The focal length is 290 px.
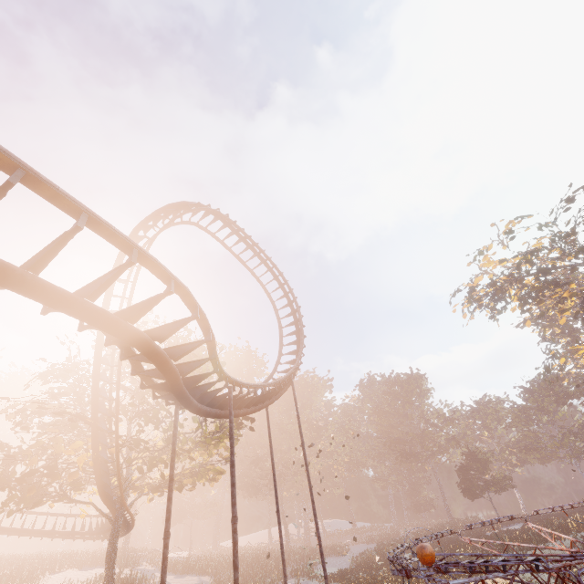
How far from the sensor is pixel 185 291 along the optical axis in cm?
659

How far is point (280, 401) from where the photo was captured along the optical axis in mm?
67625

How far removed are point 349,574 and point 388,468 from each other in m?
55.4

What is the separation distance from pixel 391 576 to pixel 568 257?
32.5 metres

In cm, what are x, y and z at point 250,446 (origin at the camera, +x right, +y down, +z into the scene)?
(-850, 3165, 5975)

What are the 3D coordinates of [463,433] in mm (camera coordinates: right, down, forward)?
(34204, 28367, 58375)

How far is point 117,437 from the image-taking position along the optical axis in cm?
1574

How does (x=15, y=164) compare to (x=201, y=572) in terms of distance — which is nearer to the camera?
(x=15, y=164)

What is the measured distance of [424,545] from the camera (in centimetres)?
729

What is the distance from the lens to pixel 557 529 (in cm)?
2434

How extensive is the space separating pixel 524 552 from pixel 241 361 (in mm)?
57720

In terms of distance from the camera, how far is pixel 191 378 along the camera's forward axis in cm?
884

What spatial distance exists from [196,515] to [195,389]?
192 feet

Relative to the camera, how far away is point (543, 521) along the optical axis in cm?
3228

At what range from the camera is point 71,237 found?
14.9 ft

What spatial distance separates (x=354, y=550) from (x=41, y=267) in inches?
2472

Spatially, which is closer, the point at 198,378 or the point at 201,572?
the point at 198,378

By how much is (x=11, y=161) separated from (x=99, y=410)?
51.7ft

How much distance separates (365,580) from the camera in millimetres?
23297

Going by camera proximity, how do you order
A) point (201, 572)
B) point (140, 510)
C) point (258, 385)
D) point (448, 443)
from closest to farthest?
point (258, 385), point (201, 572), point (448, 443), point (140, 510)

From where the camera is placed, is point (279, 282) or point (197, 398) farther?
point (279, 282)

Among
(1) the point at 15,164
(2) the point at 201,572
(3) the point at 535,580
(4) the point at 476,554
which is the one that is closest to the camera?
(1) the point at 15,164

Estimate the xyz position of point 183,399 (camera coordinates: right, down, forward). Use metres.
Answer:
(-3.13, 3.11, 8.46)
